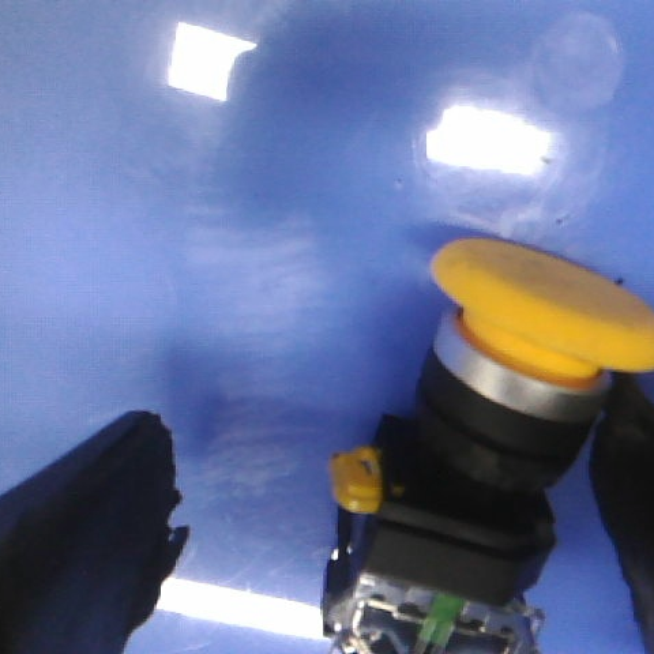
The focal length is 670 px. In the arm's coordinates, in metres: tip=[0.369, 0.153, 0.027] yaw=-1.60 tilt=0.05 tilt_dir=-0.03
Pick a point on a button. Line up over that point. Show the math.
Button: at (519, 410)
Spot straight below the gripper: (381, 490)
Gap right in the image ≈ 0.019 m
Gap up in the image ≈ 0.022 m
Image right, in the arm's axes = (cos(yaw), sin(yaw)) = (cos(-1.60), sin(-1.60)) = (-0.029, -1.000)
Image up, in the arm's axes = (-sin(yaw), cos(yaw)) = (1.000, -0.029)
Move = gap right · image right + gap up · image up = 0.019 · (-0.029, -1.000) + 0.022 · (1.000, -0.029) = (0.021, -0.020) m
Target = tip + move = (0.369, 0.153) + (0.021, -0.020) = (0.390, 0.133) m
Distance to move = √(0.021² + (-0.020)²) = 0.029 m
Lined up before moving (within 0.02 m)? 0.029 ≥ 0.02, so no
